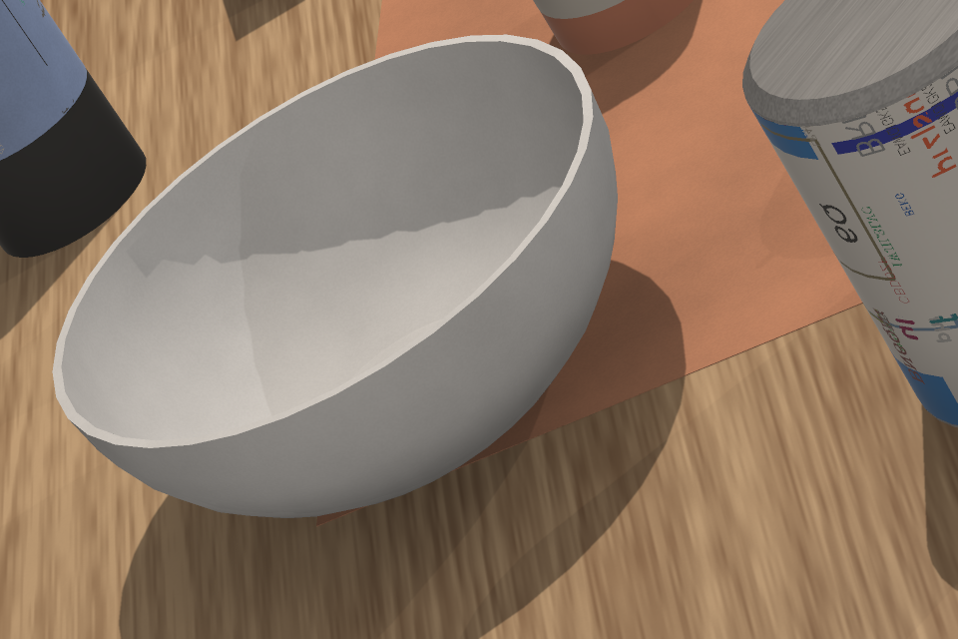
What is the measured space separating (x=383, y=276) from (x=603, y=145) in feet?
0.41

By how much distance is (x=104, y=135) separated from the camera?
4.297 ft

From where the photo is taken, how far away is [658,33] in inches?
47.86

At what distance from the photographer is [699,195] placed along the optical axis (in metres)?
1.12

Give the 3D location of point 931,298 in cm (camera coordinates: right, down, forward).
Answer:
(11.1, -0.5, 93.1)

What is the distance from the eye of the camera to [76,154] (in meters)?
1.30

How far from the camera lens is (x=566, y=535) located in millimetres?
1021

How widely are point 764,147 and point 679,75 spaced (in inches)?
2.72

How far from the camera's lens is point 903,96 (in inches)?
35.26

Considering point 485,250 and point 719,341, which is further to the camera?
point 485,250

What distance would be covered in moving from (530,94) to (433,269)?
0.07m

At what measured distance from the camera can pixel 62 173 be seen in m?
1.30

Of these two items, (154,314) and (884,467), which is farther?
(154,314)

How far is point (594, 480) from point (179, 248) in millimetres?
179

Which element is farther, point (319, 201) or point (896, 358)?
point (319, 201)

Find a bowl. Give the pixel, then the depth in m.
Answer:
(350,284), 1.155 m

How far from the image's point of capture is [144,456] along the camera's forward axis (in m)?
1.04

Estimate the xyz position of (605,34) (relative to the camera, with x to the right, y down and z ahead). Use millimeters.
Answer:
(41, -92, 1219)
